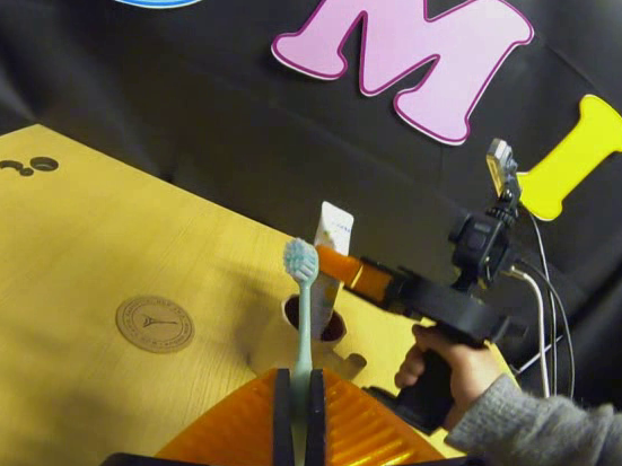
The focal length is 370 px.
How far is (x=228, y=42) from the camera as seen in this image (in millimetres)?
467

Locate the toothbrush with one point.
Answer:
[301,308]

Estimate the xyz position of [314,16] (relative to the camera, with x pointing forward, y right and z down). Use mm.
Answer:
(434, 7, -354)

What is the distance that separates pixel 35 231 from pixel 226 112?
372 millimetres

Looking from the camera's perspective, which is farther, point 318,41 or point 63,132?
point 63,132

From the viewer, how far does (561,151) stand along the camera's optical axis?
0.556 m

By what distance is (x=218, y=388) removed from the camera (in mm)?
354

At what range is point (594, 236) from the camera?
661 mm

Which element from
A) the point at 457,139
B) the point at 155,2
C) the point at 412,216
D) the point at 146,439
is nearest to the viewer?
the point at 146,439

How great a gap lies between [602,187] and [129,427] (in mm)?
916

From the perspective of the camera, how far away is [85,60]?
48.7 centimetres

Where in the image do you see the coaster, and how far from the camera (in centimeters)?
[155,324], 38.9 centimeters

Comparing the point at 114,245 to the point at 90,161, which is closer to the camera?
the point at 114,245

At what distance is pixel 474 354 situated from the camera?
0.784ft

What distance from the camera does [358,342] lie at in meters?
0.543

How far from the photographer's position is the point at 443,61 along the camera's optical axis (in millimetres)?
476

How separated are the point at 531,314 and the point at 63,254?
104.9 centimetres

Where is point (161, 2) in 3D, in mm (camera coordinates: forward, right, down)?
(408, -226, -394)

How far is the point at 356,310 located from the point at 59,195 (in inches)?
21.77
